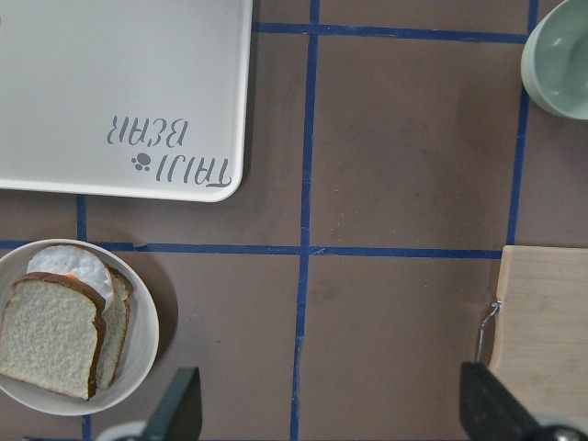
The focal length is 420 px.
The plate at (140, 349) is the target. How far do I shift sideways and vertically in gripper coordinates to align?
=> It's 7.4 inches to the left and 4.5 inches down in the gripper's frame.
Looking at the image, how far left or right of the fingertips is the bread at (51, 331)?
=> 10.5 inches to the left, approximately.
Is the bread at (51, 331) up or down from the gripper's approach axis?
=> The gripper should go down.
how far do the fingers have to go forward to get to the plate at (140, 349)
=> About 12.1 inches.
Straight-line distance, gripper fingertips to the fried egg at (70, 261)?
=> 14.9 inches, roughly.
